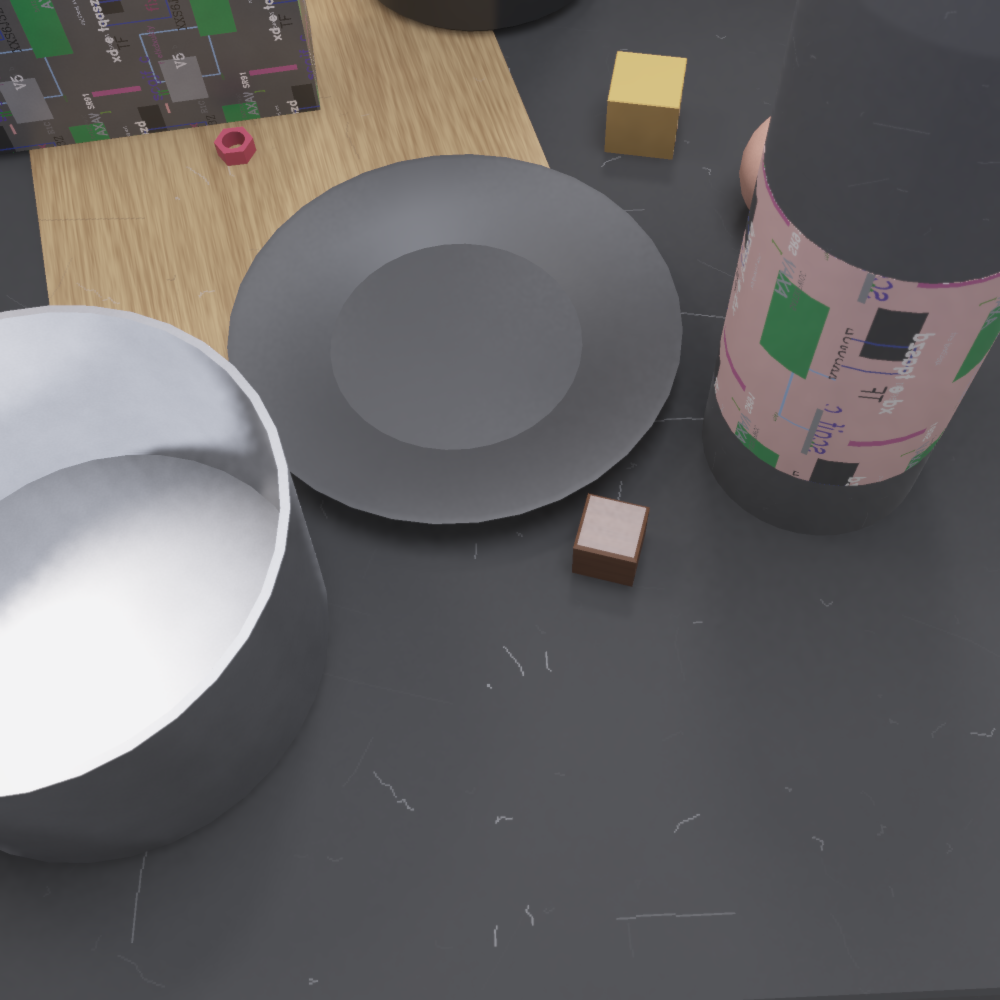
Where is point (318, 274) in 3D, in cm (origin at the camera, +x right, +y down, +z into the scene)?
(-7.9, -9.8, 52.1)

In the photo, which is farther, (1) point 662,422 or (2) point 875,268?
(1) point 662,422

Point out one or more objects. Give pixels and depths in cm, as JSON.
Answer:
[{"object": "block", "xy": [644, 105], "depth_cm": 53.8}, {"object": "plate", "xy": [457, 337], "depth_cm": 51.0}]

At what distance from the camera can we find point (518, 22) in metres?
0.600

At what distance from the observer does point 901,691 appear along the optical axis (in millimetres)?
437

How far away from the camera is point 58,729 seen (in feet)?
1.419

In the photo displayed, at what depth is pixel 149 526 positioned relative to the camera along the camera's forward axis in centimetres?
47.1

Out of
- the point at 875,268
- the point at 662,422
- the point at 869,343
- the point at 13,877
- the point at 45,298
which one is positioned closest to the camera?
the point at 875,268

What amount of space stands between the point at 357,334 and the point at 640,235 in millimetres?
129

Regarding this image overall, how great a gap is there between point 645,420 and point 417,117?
21.1cm

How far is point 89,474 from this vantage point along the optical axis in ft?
1.585

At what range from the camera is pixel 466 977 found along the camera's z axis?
15.54 inches

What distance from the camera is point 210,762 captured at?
37.9 centimetres

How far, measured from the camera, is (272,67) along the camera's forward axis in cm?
55.5

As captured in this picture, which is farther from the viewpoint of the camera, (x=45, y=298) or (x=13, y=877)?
(x=45, y=298)

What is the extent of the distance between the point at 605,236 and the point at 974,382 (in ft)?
0.548

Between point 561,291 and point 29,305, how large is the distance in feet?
0.778

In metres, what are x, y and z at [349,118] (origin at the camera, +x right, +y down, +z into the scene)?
(-0.073, -0.185, 0.579)
